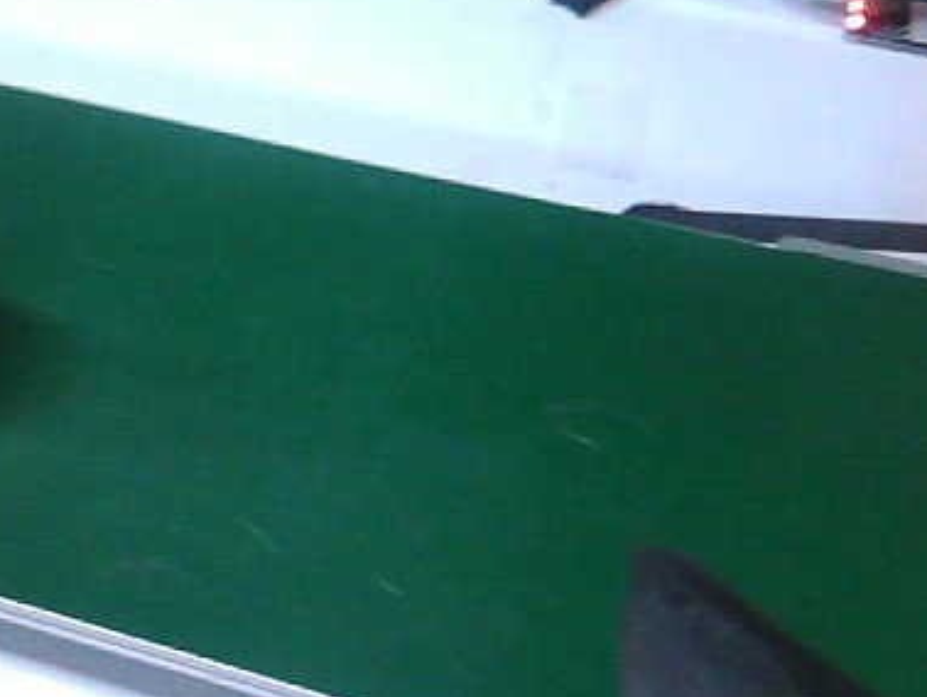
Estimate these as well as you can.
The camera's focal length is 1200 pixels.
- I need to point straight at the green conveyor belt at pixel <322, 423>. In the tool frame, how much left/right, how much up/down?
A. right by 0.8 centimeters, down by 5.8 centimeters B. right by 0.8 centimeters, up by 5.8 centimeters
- A. right by 0.8 centimeters, down by 5.8 centimeters
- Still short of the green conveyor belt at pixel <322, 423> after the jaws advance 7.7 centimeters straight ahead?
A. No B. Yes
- B. Yes
